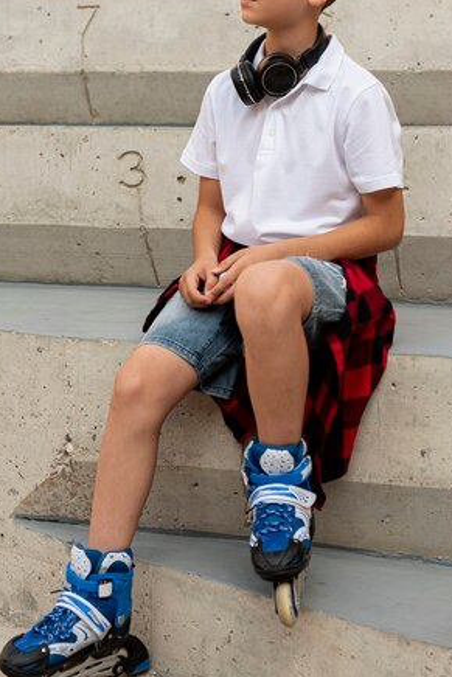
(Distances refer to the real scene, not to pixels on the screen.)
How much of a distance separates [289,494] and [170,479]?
0.40 m

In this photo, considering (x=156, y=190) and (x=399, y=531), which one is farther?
(x=156, y=190)

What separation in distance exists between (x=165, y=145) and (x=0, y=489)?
0.99 metres

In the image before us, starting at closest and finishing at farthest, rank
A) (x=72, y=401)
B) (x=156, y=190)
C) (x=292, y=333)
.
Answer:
(x=292, y=333)
(x=72, y=401)
(x=156, y=190)

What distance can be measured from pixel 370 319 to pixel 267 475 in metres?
0.35

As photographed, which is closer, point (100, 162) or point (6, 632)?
point (6, 632)

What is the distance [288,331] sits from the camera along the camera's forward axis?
6.73 ft

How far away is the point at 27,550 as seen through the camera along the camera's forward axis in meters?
2.46

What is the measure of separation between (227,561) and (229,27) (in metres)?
1.66

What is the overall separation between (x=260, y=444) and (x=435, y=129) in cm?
115

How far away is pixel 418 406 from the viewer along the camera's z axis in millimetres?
2249

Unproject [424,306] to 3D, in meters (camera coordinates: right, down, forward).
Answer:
(0.42, -0.07, 2.82)

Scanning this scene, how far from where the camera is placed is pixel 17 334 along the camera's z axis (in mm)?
2483

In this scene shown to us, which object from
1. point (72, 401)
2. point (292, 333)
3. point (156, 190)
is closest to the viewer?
point (292, 333)

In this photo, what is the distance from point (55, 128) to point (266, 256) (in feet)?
3.84

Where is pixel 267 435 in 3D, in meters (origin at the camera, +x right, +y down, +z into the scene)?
(0.07, 0.15, 2.07)

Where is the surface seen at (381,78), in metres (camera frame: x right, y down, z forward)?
(0.38, -0.64, 3.26)

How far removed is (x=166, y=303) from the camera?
2.34m

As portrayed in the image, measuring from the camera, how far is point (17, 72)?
11.4ft

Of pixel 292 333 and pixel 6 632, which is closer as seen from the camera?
pixel 292 333

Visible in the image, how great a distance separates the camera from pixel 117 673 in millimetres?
2199

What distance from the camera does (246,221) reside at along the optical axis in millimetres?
2350

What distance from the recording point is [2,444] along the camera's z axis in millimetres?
2516
